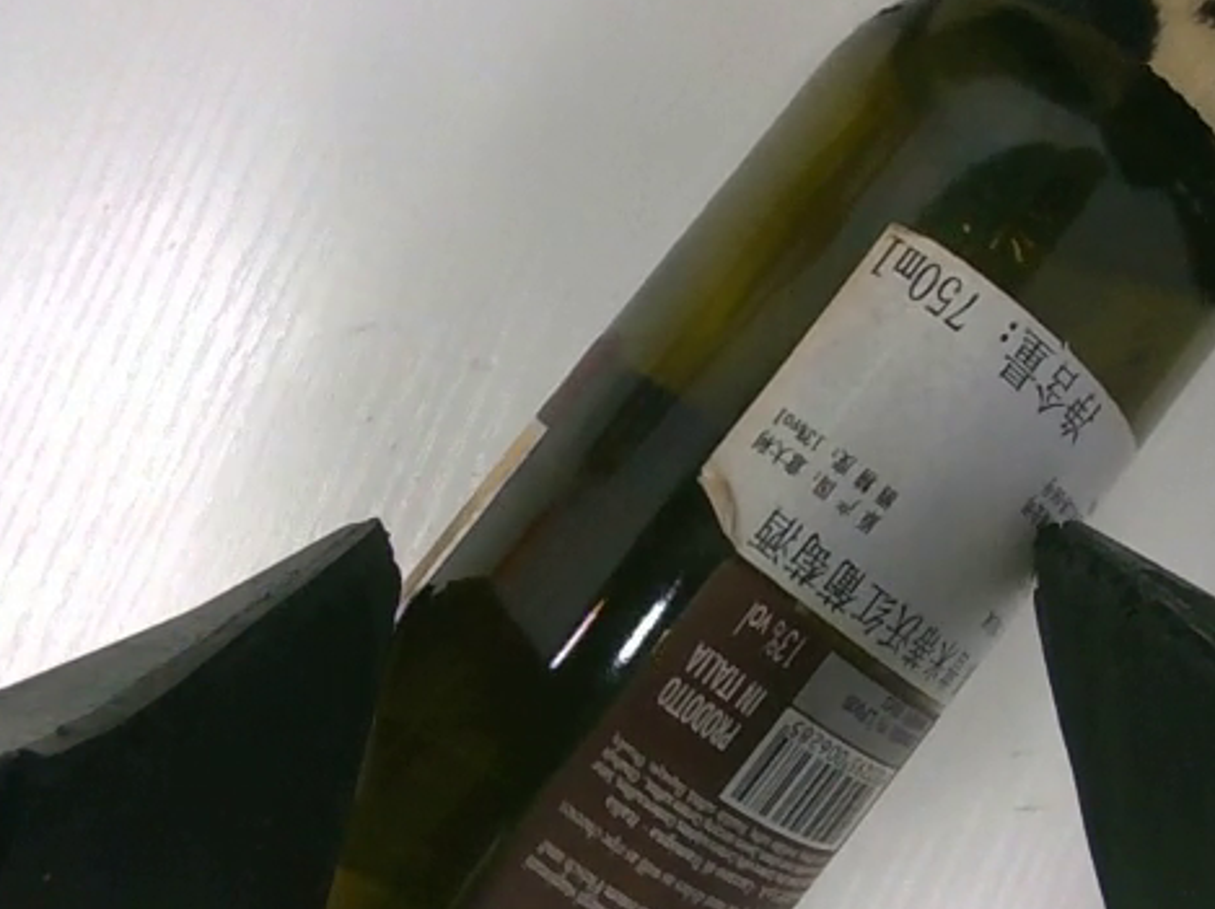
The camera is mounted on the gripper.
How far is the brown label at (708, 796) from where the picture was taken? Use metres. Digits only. 0.139
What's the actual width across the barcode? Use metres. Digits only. 0.014
